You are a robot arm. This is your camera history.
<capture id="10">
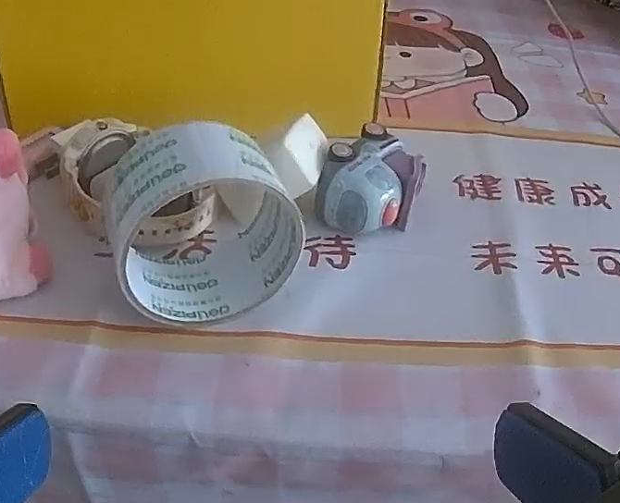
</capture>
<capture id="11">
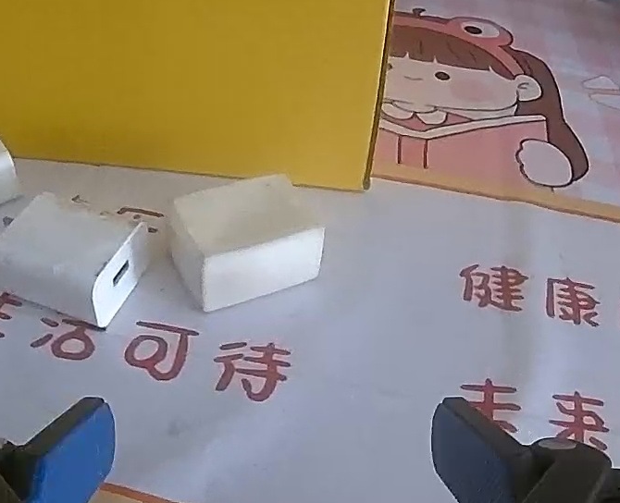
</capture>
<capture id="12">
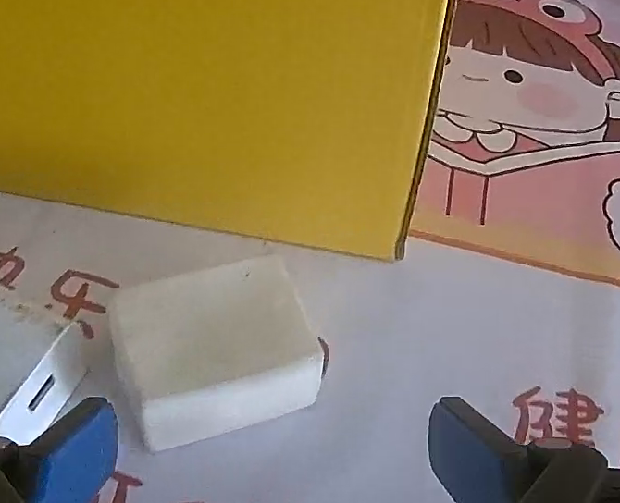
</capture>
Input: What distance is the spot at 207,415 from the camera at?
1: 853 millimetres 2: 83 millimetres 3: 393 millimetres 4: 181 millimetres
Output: 4
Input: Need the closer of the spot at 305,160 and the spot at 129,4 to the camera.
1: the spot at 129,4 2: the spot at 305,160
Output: 1
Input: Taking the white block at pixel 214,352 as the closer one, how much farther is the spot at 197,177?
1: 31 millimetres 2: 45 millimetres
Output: 2
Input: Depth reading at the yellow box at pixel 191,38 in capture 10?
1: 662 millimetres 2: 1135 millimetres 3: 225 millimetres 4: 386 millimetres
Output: 4
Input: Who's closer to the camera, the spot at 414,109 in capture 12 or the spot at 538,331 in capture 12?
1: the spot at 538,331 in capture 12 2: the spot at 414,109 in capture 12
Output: 2
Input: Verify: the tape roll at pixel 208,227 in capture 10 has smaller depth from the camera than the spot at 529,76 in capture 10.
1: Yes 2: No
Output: 1
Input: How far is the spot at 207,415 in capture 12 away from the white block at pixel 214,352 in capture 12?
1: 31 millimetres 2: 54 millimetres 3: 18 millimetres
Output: 3
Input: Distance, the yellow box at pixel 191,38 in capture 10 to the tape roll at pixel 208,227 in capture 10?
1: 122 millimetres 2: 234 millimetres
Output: 1
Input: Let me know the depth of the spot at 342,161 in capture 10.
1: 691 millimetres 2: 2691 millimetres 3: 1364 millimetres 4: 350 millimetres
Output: 4
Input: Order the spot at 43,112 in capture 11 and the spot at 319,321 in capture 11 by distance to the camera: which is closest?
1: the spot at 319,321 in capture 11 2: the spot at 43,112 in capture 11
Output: 1
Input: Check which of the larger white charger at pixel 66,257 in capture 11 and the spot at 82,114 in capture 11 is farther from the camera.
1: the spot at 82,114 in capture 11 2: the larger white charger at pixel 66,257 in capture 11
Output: 1
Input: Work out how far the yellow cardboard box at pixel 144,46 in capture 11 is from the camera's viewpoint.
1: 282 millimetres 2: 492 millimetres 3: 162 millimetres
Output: 1
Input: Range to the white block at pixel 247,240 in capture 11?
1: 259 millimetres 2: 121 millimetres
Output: 1
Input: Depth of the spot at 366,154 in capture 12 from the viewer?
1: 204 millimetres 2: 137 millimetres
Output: 1
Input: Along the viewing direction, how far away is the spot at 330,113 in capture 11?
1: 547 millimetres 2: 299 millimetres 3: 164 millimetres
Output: 2
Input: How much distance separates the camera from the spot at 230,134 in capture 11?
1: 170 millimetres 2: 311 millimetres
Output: 2
